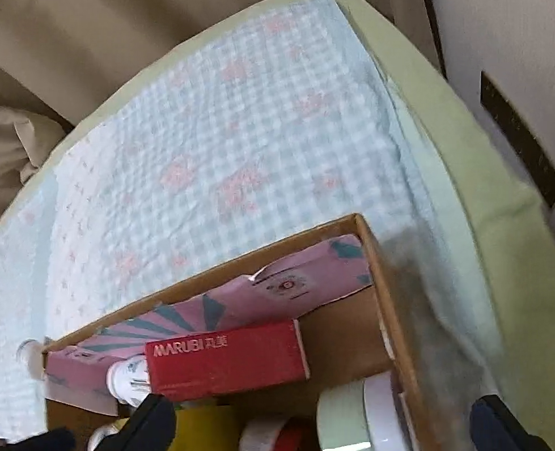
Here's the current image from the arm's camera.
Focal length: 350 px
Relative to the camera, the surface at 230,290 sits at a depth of 19.3 centimeters.
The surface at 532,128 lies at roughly 38.7 centimeters from the camera.
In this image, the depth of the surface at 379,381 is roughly 16.2 centimeters.
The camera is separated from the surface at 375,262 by 14.5 centimeters.
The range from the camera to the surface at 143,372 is 24.7 centimeters.
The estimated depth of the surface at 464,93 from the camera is 60.2 centimeters.
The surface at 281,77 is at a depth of 37.2 centimeters.
